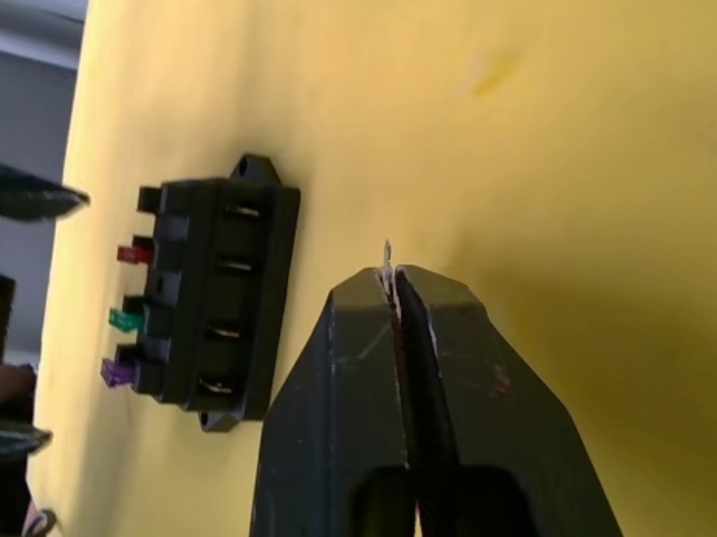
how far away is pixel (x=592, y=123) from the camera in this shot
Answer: about 9.1 centimeters
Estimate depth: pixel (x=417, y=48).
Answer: about 12.6 centimeters
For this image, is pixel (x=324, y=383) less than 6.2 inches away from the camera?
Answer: yes
